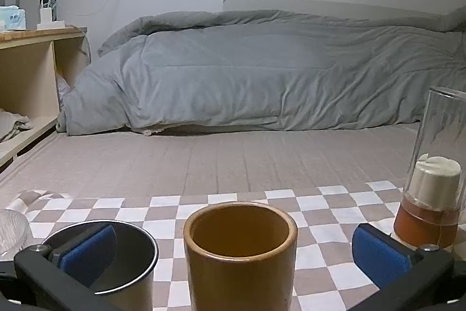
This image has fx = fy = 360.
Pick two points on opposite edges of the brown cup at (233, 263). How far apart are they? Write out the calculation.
True size ≈ 6.3 cm
Opposite edges: (187, 263), (295, 263)
Apparent size = 295 - 187 = 108 px
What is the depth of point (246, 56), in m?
1.085
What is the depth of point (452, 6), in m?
1.368
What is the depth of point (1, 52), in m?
0.964
